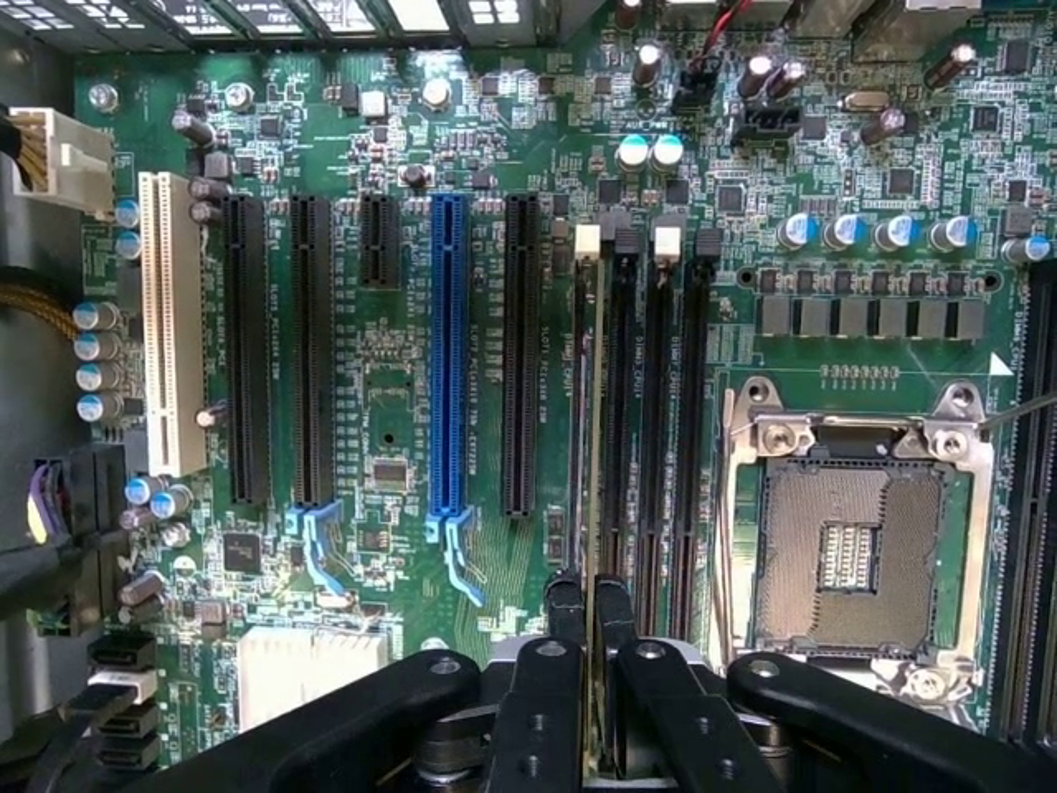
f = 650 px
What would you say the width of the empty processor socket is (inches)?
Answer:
2 in wide.
